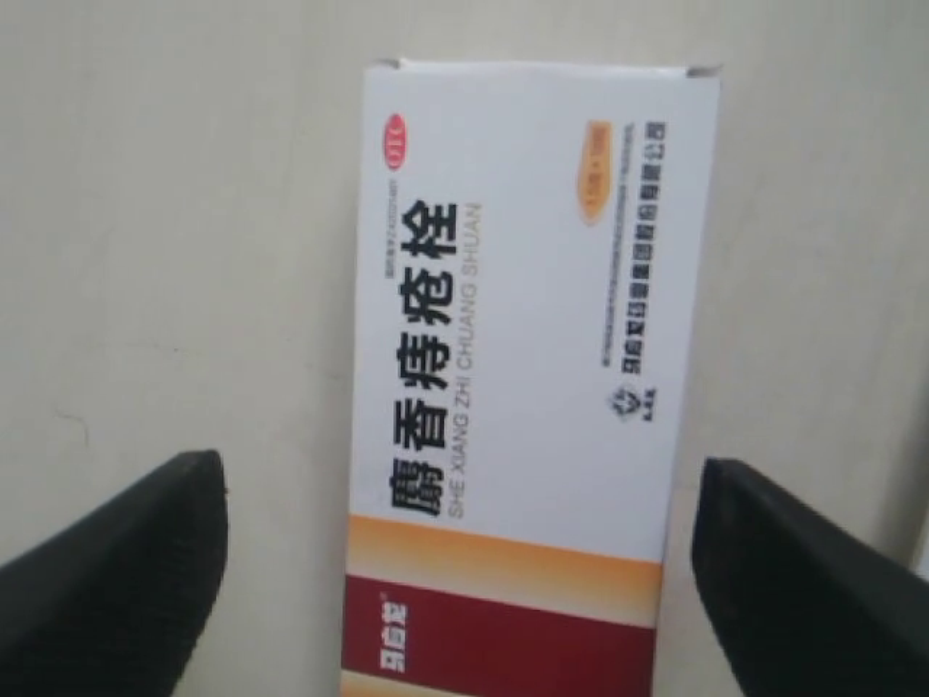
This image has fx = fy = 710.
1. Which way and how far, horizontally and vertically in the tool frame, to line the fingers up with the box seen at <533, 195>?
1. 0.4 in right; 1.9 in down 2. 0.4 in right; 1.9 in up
2
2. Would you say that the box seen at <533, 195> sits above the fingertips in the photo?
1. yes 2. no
1
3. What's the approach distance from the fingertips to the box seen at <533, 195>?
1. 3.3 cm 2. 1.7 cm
2
